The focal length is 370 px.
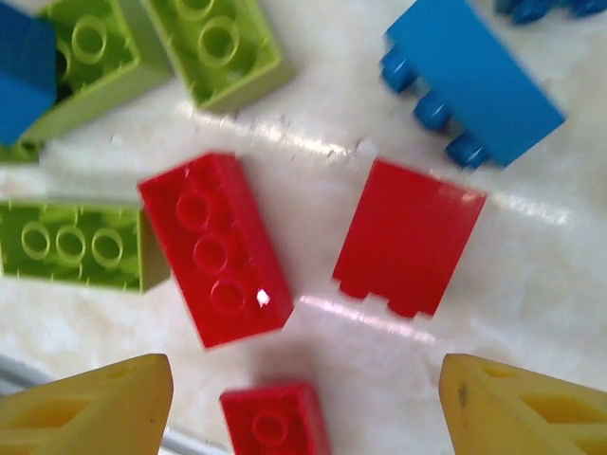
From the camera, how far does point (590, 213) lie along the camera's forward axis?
12.1 cm

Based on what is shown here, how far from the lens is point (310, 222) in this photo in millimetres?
141

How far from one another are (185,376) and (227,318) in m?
0.054

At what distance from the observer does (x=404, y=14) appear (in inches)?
3.73

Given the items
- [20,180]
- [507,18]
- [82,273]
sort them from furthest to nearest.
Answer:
[20,180] > [82,273] > [507,18]

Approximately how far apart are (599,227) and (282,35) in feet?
0.413

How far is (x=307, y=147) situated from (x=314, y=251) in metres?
0.039

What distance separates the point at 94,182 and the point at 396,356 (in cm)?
14.4

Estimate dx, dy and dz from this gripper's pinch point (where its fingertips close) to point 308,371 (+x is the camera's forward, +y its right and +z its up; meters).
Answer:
(0.059, 0.001, -0.022)

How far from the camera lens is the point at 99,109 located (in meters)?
0.143

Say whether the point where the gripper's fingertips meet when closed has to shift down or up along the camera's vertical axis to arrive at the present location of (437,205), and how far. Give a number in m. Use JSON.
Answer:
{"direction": "up", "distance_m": 0.043}

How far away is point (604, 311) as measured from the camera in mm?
126

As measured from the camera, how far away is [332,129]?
0.134 metres

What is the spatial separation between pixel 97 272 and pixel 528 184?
0.531 feet

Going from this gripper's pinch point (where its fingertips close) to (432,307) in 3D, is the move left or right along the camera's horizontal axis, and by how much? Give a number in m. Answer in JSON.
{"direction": "right", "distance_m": 0.037}

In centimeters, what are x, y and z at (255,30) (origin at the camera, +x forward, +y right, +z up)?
(11.9, -1.5, 6.5)

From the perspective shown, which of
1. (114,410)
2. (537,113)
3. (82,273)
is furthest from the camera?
(82,273)

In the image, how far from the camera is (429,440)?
0.147 metres

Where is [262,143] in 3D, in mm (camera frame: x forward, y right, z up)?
(140, -16, 33)

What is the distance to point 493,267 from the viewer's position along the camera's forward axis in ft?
0.429

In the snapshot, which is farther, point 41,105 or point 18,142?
point 18,142

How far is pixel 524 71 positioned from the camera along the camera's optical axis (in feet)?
0.300

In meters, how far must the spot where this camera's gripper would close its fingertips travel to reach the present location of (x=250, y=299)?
0.043

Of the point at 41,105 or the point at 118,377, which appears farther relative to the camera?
the point at 41,105

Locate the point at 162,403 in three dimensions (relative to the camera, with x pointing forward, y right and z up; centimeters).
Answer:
(8.9, -3.4, -4.1)

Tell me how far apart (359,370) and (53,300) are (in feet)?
0.469

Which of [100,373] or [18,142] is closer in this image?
[100,373]
